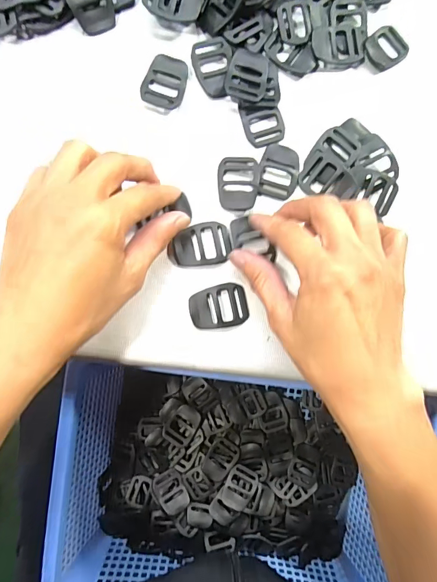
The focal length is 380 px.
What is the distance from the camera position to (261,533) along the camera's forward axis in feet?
1.24

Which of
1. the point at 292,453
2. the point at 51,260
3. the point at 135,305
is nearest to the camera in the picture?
the point at 51,260

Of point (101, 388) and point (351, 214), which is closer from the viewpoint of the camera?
point (351, 214)

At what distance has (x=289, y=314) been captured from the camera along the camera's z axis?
218mm

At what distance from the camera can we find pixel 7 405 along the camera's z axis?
18.6 cm

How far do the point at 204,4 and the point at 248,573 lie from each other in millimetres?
402

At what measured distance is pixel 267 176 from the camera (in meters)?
0.27

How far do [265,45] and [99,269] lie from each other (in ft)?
0.69

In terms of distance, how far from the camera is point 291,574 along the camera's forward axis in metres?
0.38

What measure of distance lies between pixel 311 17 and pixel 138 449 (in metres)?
0.40

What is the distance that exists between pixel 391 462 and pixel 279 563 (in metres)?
0.26

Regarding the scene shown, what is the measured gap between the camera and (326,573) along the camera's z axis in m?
0.38

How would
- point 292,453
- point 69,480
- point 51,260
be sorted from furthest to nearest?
1. point 292,453
2. point 69,480
3. point 51,260

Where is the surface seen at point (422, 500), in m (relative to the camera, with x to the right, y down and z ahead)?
(0.109, 0.111, 0.204)

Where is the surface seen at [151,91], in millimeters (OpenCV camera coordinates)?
(-46, -139, 266)

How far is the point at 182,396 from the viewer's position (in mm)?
384

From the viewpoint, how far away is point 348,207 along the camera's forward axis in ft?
0.74

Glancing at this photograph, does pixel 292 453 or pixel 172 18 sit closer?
pixel 172 18

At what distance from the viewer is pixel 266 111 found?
0.888 ft

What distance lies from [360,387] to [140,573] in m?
0.30

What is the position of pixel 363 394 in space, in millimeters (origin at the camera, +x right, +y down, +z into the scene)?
(77, 54, 202)

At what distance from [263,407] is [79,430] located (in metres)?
0.17

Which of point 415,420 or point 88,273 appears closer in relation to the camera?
point 88,273
